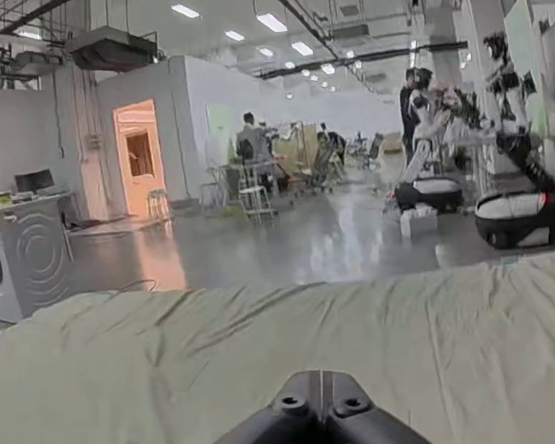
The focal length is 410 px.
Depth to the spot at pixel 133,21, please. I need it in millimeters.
~7657 mm.
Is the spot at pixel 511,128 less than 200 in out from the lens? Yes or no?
Yes.
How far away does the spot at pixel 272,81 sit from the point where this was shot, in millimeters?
~7698 mm.
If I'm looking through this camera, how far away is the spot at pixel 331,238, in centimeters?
~397.8 cm.
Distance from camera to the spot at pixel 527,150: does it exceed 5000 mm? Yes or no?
No.
